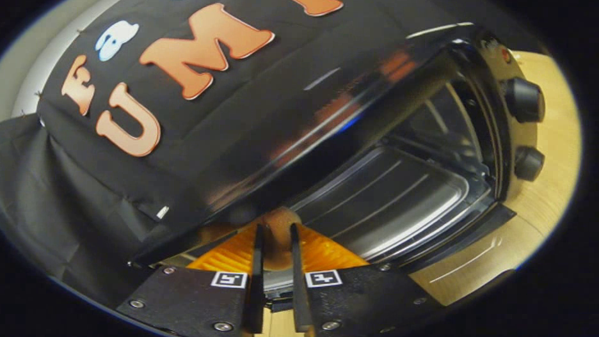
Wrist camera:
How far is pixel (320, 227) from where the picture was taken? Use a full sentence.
Along the camera's viewing axis, pixel (320, 227) is 23 centimeters out.

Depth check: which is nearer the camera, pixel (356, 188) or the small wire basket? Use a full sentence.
I don't see the small wire basket anywhere in the frame.

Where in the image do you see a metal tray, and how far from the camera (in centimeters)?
(393, 196), 19 centimeters

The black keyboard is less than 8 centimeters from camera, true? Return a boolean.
I can't tell, because I don't see any black keyboard.

